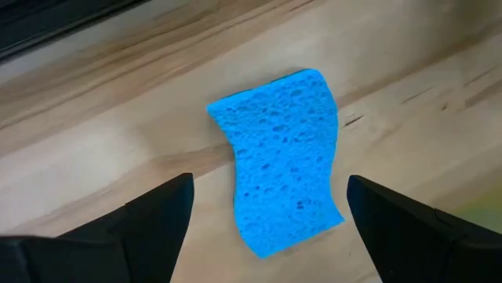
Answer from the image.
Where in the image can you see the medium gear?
The camera can't see the medium gear from here.

At which pixel can you see the loose wavy blue sponge, and how far away, in mm?
(283, 157), 143 millimeters

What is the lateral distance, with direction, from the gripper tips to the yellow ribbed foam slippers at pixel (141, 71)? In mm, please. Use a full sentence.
I'd need a view that shows the yellow ribbed foam slippers, and this one doesn't.

